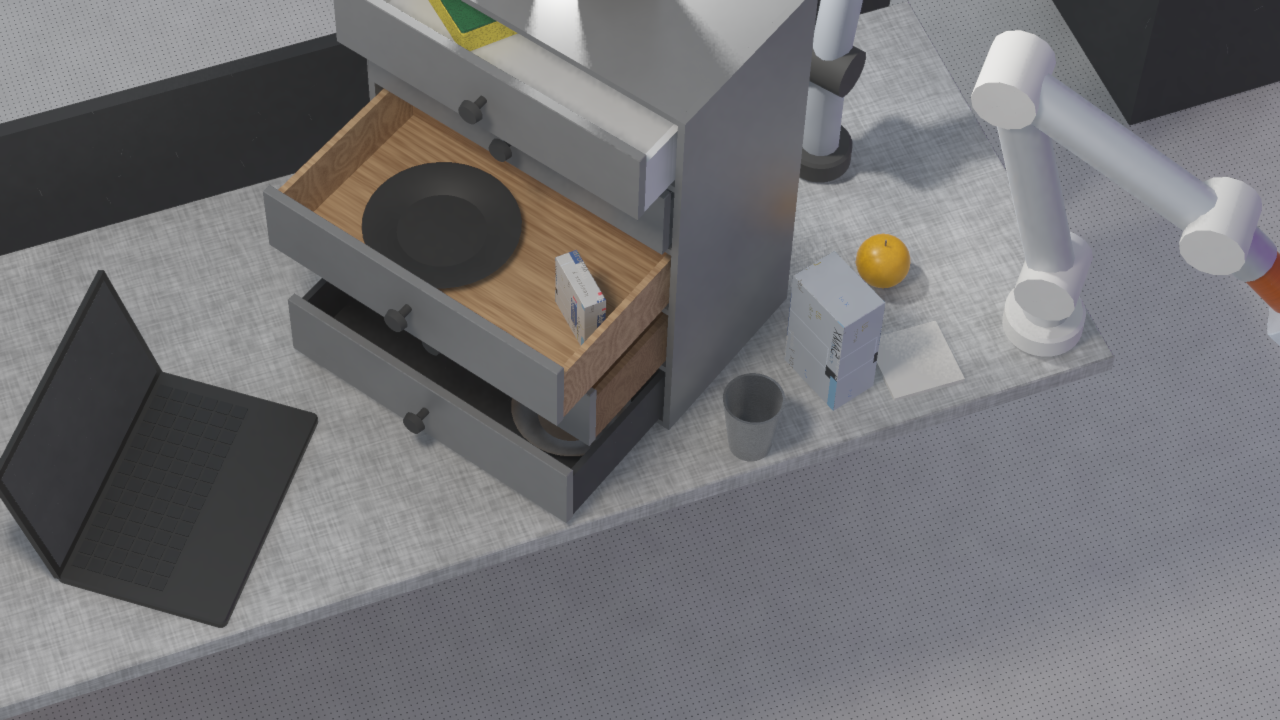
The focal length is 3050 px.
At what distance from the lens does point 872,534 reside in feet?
15.09

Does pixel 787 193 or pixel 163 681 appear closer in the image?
pixel 787 193

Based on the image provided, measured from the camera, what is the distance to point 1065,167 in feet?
16.47

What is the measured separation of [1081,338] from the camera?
369.8cm

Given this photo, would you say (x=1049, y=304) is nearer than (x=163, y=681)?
Yes

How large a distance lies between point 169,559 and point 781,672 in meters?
1.25

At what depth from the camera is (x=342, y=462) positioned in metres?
3.57

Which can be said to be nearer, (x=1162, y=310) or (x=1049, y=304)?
(x=1049, y=304)

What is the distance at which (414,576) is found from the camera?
3.48 metres

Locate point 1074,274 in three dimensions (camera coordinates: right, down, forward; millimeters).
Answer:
(511, -101, 3591)

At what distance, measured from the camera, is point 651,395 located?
3.54m

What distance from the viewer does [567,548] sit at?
4574mm

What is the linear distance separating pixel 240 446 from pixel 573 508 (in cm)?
39.9

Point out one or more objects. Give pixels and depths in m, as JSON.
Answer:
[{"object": "plate", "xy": [443, 223], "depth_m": 3.478}, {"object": "box", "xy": [834, 330], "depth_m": 3.515}]

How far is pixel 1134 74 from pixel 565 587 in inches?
51.31

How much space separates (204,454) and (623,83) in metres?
0.74

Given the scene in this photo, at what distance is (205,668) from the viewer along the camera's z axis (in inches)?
174.88

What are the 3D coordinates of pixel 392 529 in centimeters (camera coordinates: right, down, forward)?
(-28.5, 19.5, 351.9)
